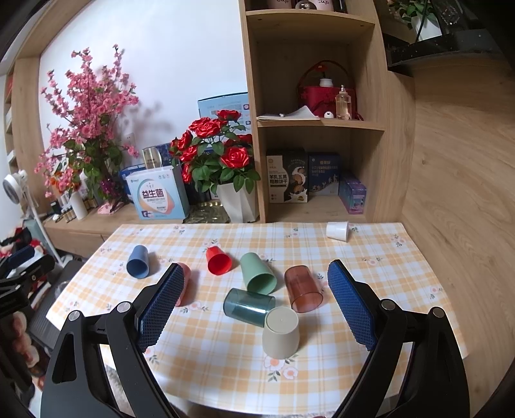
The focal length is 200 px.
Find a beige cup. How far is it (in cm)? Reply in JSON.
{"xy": [281, 335], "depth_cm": 25.3}
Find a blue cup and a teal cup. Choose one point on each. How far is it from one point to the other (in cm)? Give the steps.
Blue cup: at (138, 269), depth ≈ 51.4 cm
Teal cup: at (256, 269), depth ≈ 42.4 cm
Difference across the image ≈ 35.9 cm
Depth difference = 51.4 - 42.4 = 9.0 cm
Distance = √(difference across the image² + depth difference²) = √(35.9² + 9.0²) = 37.0 cm
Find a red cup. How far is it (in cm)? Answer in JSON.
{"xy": [219, 261], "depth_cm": 51.8}
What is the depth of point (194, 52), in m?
0.708
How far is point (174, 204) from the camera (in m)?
0.817
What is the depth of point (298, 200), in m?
0.866
